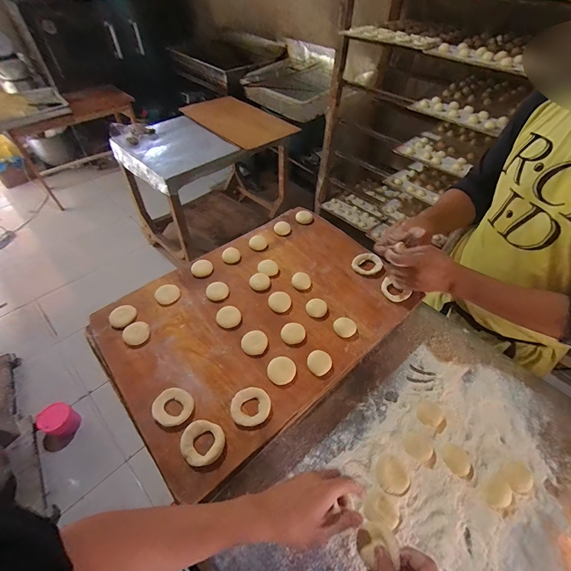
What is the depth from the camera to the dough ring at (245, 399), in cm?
49.9
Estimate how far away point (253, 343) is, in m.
0.575
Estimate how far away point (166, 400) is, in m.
0.500
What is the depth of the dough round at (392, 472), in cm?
49.0
